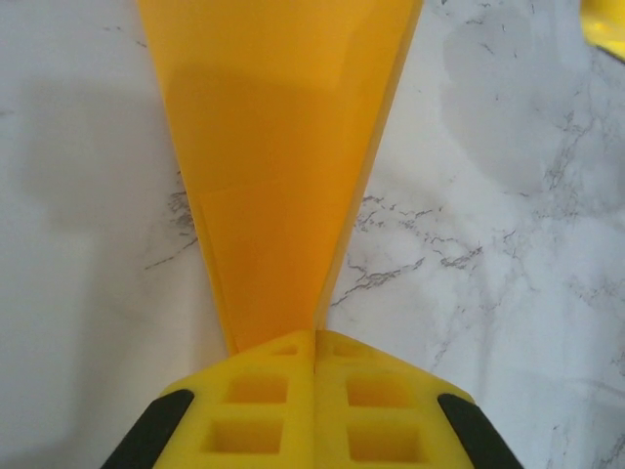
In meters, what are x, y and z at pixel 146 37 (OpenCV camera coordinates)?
(-0.035, -0.041, 0.080)

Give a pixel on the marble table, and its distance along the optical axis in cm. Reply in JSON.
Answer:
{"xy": [508, 195], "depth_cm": 17.4}

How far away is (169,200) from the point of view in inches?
3.16

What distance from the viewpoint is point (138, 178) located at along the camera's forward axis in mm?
77

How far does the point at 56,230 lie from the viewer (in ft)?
0.222

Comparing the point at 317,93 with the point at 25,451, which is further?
the point at 317,93

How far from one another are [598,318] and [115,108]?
0.279 metres

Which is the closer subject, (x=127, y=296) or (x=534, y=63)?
(x=127, y=296)

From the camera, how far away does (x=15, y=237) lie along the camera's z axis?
64 millimetres

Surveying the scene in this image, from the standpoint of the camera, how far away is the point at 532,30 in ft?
0.685

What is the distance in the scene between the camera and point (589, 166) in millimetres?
248

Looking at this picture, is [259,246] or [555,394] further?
[555,394]

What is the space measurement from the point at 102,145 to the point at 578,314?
0.809ft

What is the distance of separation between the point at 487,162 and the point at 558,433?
13.7 centimetres

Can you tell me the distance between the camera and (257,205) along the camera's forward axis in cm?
9.3

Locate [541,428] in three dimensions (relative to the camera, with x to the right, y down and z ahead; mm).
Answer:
(106, 90, 175)

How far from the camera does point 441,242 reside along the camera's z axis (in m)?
0.139

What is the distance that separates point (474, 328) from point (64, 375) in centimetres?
13.4
